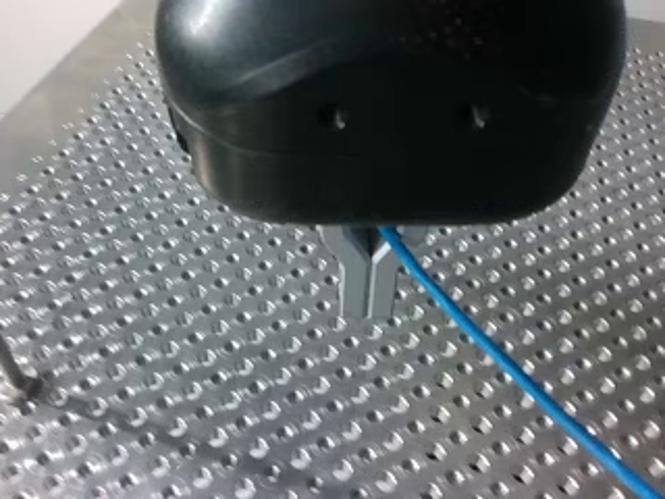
<question>checking depth order, the spot at pixel column 620, row 177 or the spot at pixel column 57, row 410 nearer the camera?</question>
<answer>the spot at pixel column 57, row 410</answer>
<question>Given 20 inches, is the spot at pixel column 59, row 246 nearer the camera than that? (yes/no)</question>
<answer>yes</answer>
<question>Measured from the camera, is the spot at pixel column 121, row 460 farther than the spot at pixel column 612, row 140? (yes/no)</question>
<answer>no</answer>
<question>whats closer to the camera the spot at pixel column 614, row 192 or the spot at pixel column 235, row 344</question>
<answer>the spot at pixel column 235, row 344</answer>
<question>Measure the straight-line distance from the spot at pixel column 612, row 140 to the spot at pixel column 235, row 344. [inches]</question>
<answer>about 12.8 inches</answer>
<question>From the spot at pixel column 59, row 246, how far is the spot at pixel column 57, row 410 (inches)?</question>
<answer>about 4.5 inches</answer>
<question>Roughly how far is the spot at pixel column 121, row 460 from the spot at pixel column 620, row 177 in the actual scene (inches)?</question>
<answer>about 14.6 inches</answer>
